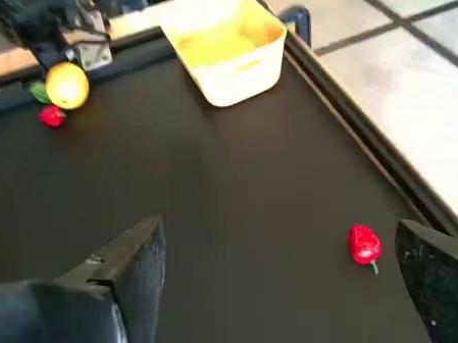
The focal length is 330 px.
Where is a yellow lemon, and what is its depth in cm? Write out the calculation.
Location: (67, 83)
Endpoints: (66, 62), (66, 108)
Size in the image = 108 - 62 = 46 px
Real size ~ 7.2 cm
Distance = focal length * real size / size in the image = 330 * 7.2 / 46 = 51.7 cm
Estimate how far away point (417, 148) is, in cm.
145.6
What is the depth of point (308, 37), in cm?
60.2
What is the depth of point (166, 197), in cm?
41.1
